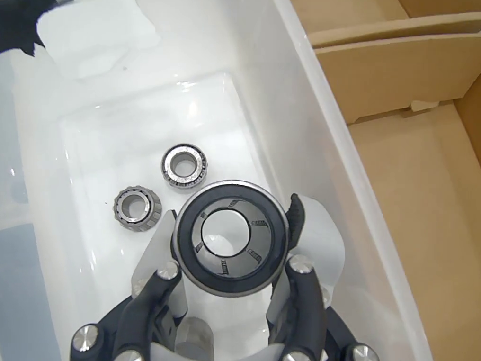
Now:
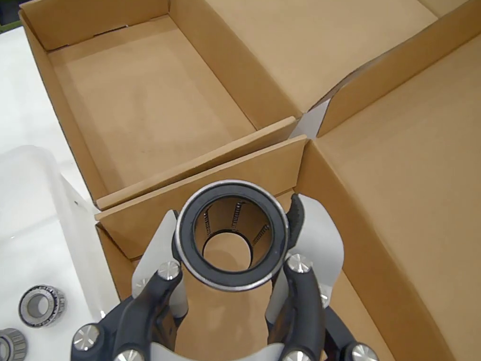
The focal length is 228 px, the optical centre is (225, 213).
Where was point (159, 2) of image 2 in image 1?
out of view
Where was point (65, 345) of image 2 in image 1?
hidden
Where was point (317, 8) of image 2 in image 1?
out of view
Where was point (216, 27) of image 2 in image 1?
out of view
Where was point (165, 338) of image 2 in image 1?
on the gripper
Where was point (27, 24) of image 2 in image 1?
out of view
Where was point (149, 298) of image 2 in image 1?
on the gripper
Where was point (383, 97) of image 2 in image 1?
out of view
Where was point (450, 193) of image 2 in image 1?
out of view
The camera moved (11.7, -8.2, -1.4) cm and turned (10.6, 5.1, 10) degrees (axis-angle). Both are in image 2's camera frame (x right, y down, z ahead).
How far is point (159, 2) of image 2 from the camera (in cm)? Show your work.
In image 1: out of view, so can't triangulate
Depth by eye ~ 32.8 cm
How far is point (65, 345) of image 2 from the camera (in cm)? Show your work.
In image 1: hidden, so can't triangulate
Depth by eye ~ 20.4 cm
